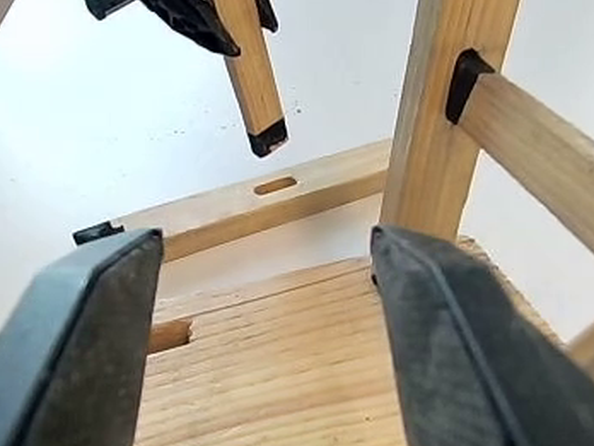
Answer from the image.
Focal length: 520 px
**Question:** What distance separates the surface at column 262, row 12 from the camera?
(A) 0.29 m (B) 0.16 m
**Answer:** A

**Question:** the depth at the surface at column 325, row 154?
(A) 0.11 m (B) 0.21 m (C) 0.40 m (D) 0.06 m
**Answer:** C

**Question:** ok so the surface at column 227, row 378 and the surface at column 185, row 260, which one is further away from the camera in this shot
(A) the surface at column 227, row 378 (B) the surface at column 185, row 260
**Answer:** B

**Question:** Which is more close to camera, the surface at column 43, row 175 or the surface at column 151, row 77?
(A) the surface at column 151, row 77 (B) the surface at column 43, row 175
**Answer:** B

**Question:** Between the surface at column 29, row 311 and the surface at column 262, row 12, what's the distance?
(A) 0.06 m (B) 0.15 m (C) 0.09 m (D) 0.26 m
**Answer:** D

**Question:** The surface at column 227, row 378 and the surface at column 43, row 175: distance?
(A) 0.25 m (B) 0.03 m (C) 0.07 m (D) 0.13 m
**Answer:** A

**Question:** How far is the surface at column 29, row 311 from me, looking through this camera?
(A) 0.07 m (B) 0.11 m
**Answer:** A

